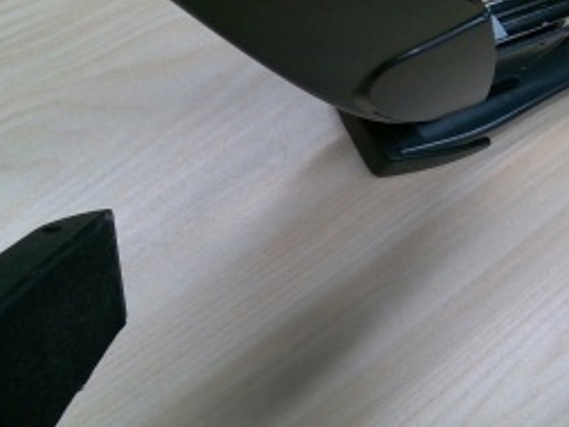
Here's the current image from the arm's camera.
Q: Estimate the distance from the camera to the surface at (417, 288).
A) 10 cm B) 32 cm C) 57 cm D) 18 cm
A: D
Q: How much extra depth does the surface at (136, 144) have over the surface at (156, 398)?
A) 5 cm B) 17 cm C) 10 cm D) 3 cm
A: D
Q: What's the depth to the surface at (201, 414)?
A) 16 cm B) 26 cm C) 44 cm
A: A
